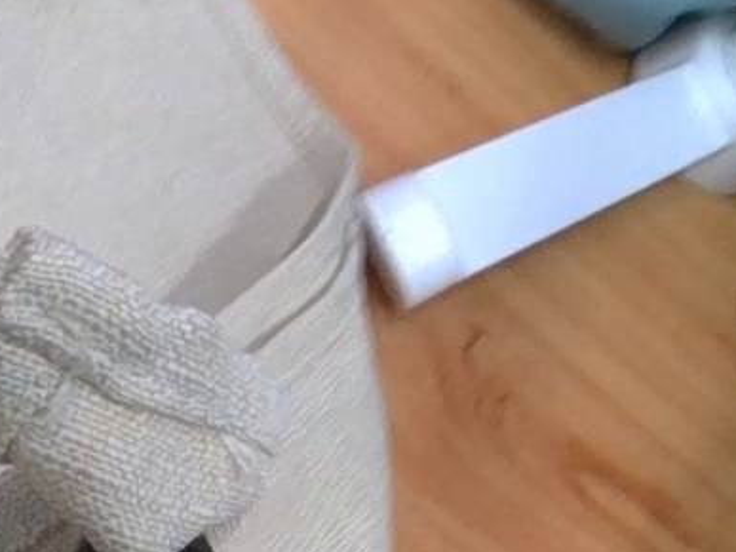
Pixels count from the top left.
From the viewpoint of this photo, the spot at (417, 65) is 0.36 meters away.
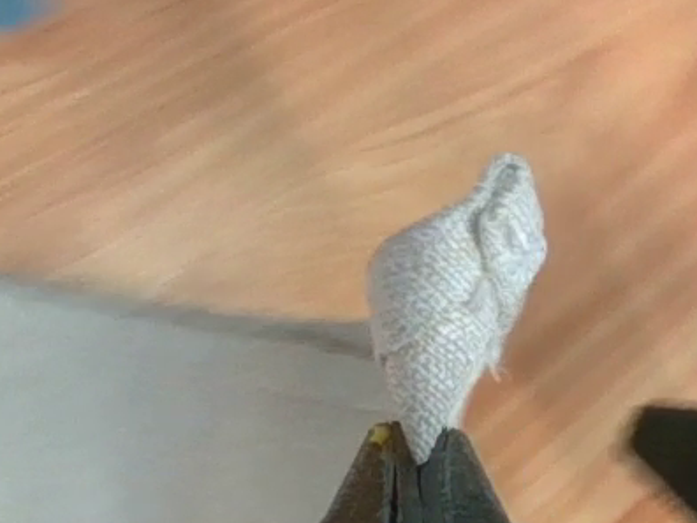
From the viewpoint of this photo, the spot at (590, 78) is 0.33 meters away.
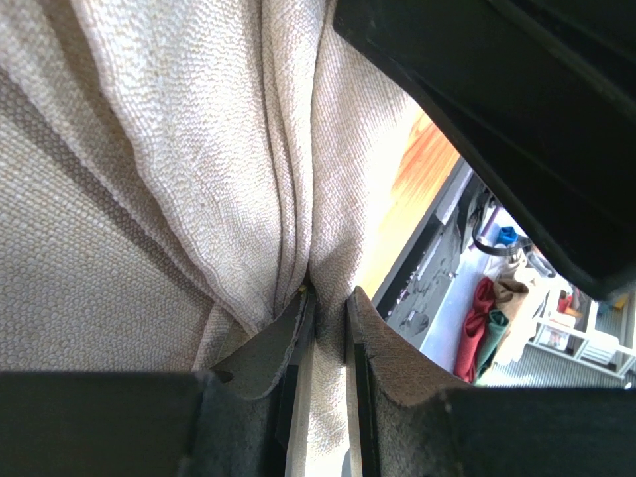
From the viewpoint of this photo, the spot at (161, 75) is 0.08 meters away.
